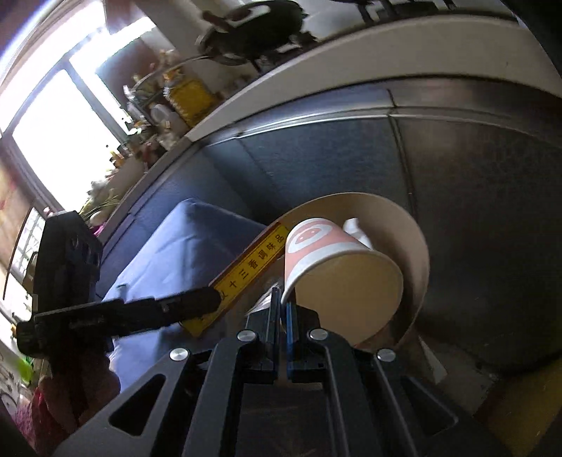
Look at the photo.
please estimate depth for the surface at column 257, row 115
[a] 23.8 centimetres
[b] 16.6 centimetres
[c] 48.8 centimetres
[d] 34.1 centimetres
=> d
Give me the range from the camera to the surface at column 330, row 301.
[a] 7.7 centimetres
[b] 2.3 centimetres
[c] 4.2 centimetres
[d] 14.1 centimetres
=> d
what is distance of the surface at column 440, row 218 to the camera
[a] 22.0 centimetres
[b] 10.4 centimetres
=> a
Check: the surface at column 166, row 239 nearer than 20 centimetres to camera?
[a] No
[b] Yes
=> a
